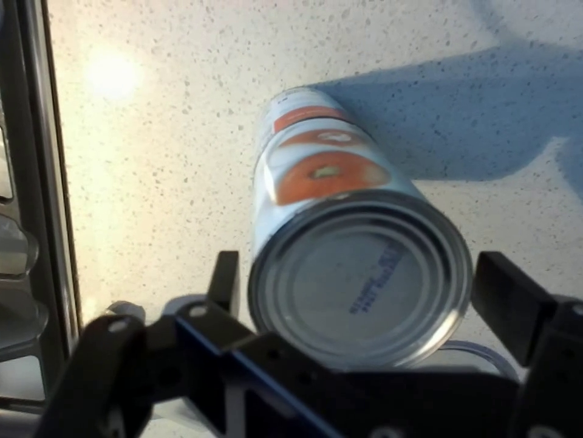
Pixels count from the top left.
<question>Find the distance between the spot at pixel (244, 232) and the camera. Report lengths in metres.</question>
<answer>0.380 metres.</answer>
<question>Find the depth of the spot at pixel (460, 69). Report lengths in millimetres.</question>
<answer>338 millimetres.</answer>
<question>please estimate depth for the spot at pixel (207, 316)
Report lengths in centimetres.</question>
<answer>11.2 centimetres.</answer>
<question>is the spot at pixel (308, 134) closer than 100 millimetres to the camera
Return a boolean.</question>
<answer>False</answer>
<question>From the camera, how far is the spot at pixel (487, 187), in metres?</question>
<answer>0.379 metres.</answer>
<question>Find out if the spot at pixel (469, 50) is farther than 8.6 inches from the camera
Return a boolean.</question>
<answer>True</answer>
